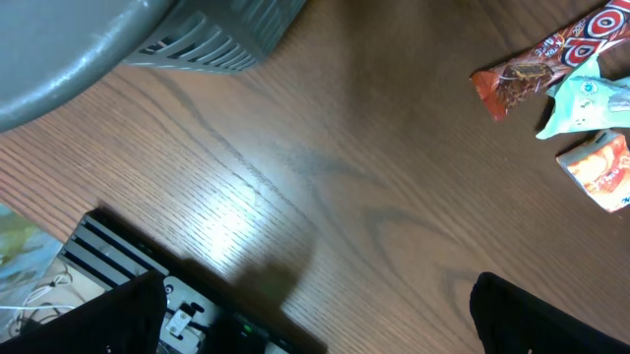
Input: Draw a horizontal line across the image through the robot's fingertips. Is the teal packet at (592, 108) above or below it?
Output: Above.
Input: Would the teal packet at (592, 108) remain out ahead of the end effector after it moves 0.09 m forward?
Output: Yes.
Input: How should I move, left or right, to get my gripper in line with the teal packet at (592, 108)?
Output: Right.
